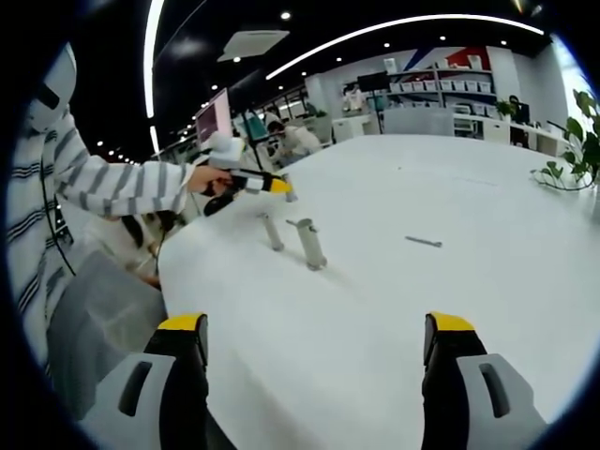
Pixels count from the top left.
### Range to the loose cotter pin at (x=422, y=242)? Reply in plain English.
The loose cotter pin at (x=422, y=242) is at a depth of 0.233 m.

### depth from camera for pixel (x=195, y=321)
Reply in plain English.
Along the camera's viewing axis, pixel (x=195, y=321) is 0.085 m out.

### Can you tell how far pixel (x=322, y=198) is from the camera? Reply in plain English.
Seen from the camera, pixel (x=322, y=198) lies at a depth of 0.431 m.

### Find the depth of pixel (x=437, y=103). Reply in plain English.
The depth of pixel (x=437, y=103) is 3.182 m.

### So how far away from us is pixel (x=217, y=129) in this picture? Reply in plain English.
Along the camera's viewing axis, pixel (x=217, y=129) is 0.727 m out.

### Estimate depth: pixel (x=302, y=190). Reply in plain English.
Measured from the camera, pixel (x=302, y=190) is 0.504 m away.

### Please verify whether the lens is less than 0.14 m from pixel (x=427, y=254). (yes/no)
no

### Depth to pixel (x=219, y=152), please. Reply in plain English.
From where the picture was taken, pixel (x=219, y=152) is about 0.336 m away.

